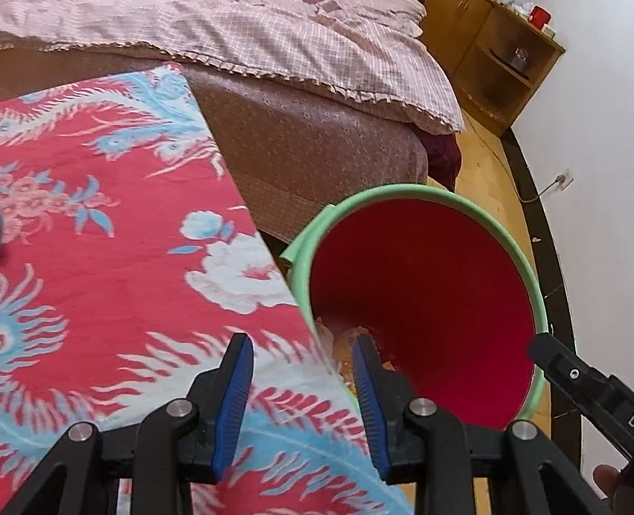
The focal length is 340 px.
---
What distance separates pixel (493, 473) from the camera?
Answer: The distance between the lens and pixel (493, 473) is 64 millimeters.
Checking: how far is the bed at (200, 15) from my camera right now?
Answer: The bed at (200, 15) appears at a camera distance of 506 millimeters.
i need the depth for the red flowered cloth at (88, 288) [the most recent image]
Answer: The distance from the camera to the red flowered cloth at (88, 288) is 152 millimeters.
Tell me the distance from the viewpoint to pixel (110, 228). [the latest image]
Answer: The camera sees pixel (110, 228) at a depth of 176 millimeters.
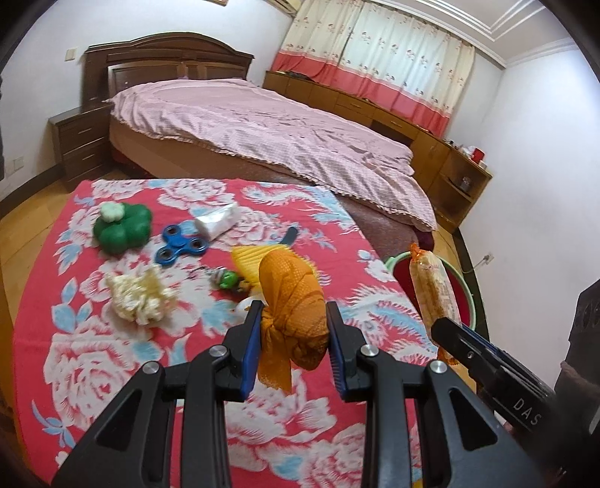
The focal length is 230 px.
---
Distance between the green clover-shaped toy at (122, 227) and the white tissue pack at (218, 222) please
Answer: The distance separating the green clover-shaped toy at (122, 227) and the white tissue pack at (218, 222) is roughly 135 millimeters.
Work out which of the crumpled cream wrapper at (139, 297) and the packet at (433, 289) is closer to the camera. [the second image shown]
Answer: Measured from the camera, the closer of the crumpled cream wrapper at (139, 297) and the packet at (433, 289) is the packet.
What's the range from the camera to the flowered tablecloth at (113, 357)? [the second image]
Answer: From where the picture was taken, the flowered tablecloth at (113, 357) is about 151 millimeters away.
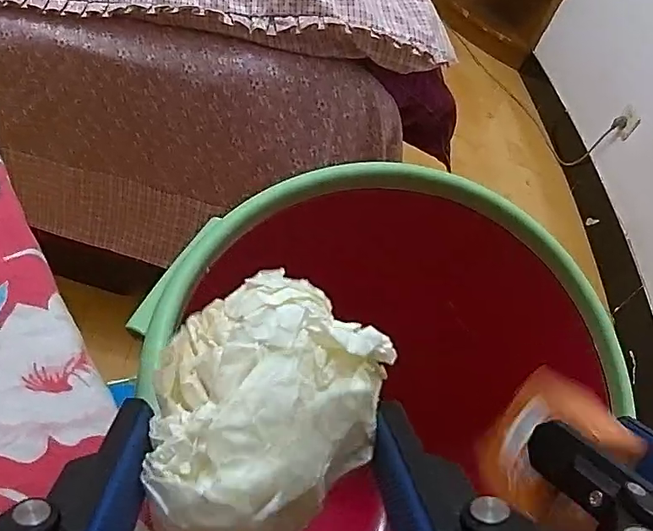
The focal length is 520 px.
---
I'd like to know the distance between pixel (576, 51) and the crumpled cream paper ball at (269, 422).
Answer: A straight line from pixel (576, 51) to the crumpled cream paper ball at (269, 422) would be 2005 millimeters long.
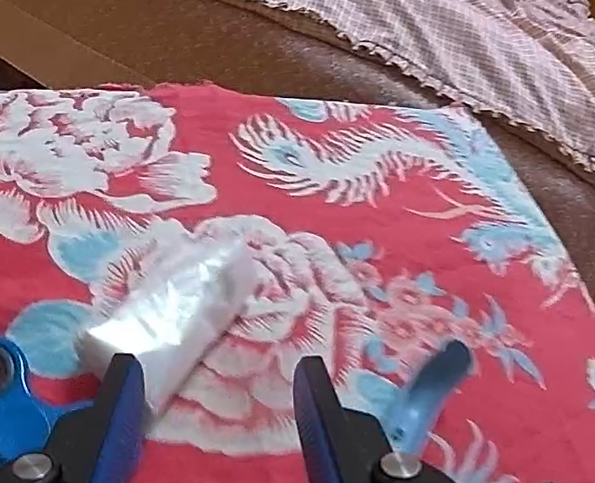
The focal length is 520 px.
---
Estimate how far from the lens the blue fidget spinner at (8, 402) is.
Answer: Measured from the camera, the blue fidget spinner at (8, 402) is 143 millimeters away.
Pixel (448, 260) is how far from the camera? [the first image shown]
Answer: Pixel (448, 260) lies at roughly 351 millimeters from the camera.
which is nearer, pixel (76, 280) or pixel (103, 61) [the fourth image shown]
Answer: In the depth comparison of pixel (76, 280) and pixel (103, 61), the closer one is pixel (76, 280).
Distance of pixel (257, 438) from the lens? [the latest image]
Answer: The distance from the camera to pixel (257, 438) is 176 millimeters.
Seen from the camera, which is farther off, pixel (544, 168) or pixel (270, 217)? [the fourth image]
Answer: Comparing pixel (270, 217) and pixel (544, 168), the more distant object is pixel (544, 168).
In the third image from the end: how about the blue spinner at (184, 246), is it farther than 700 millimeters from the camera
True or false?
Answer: false
